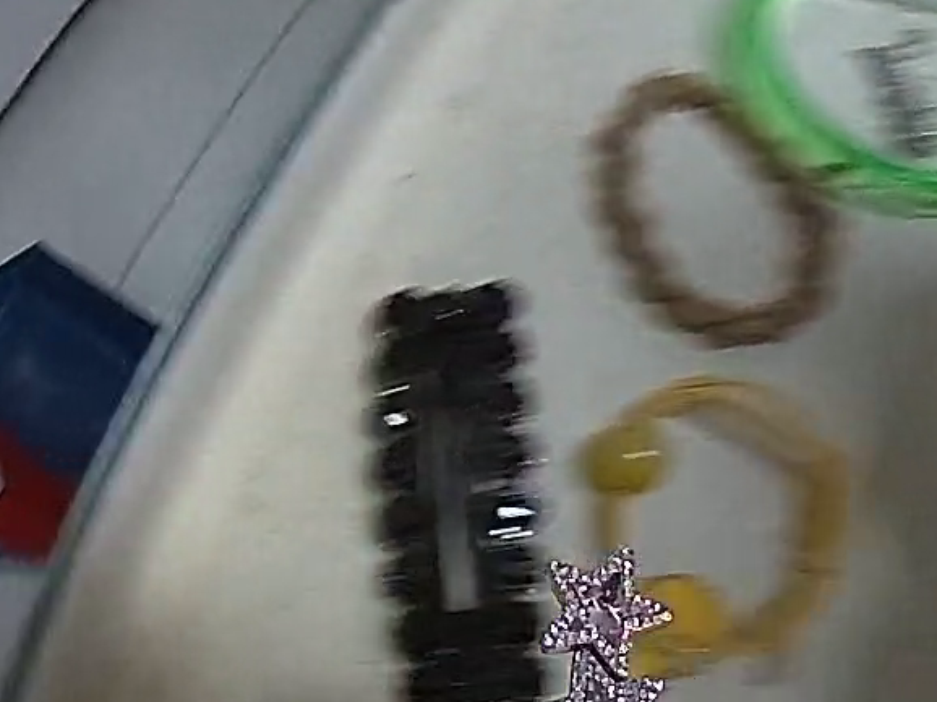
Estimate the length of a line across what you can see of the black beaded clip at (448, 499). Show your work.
Actual size ≈ 2.9 cm
Edges: (377, 507), (536, 491)
Size in the image = √((536 − 377)² + (507 − 491)²) = 160 px
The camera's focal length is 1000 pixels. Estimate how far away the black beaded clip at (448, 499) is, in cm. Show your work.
Distance from the camera = focal length × actual size ÷ size in the image = 1000 × 2.9 ÷ 160 = 18.1 cm
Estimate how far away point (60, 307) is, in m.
0.74
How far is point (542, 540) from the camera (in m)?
0.18
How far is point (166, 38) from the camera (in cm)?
83.8
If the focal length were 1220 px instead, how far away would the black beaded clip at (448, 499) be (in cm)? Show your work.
Distance from the camera = focal length × actual size ÷ size in the image = 1220 × 2.9 ÷ 160 = 22.1 cm
